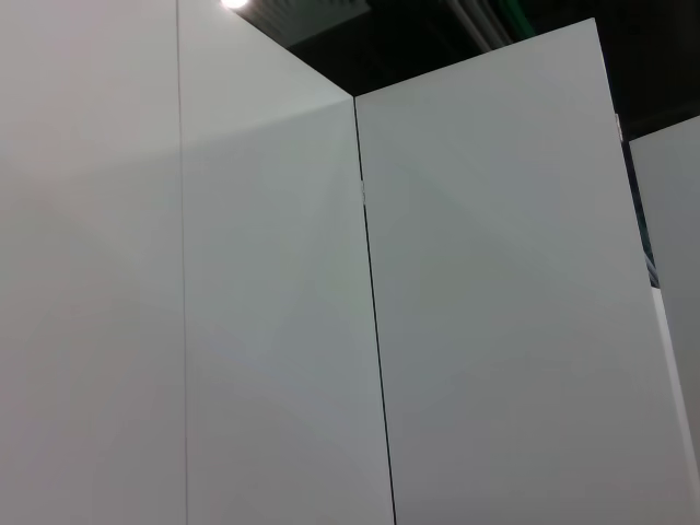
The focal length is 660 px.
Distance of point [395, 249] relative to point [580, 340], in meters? Roughly 0.300 m in a straight line.
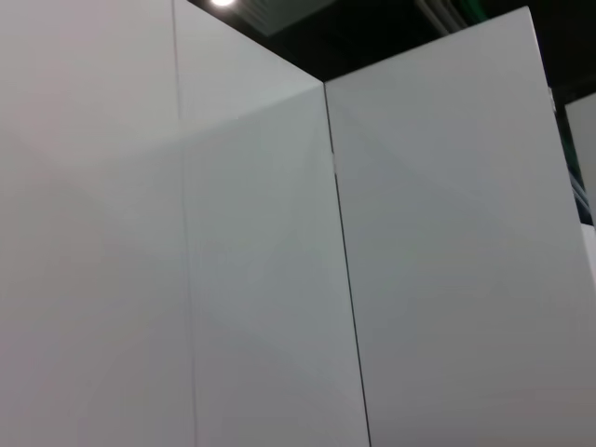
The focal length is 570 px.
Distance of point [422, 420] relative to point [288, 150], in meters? Roughly 0.495 m in a straight line.
